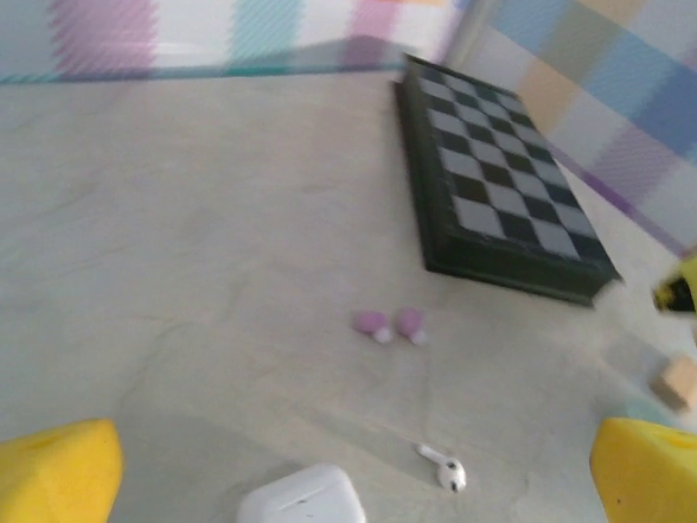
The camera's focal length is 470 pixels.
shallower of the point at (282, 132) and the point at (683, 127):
The point at (282, 132).
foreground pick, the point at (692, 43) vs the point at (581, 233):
The point at (581, 233).
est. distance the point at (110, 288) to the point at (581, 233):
16.1 in.
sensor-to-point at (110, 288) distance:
11.2 in.
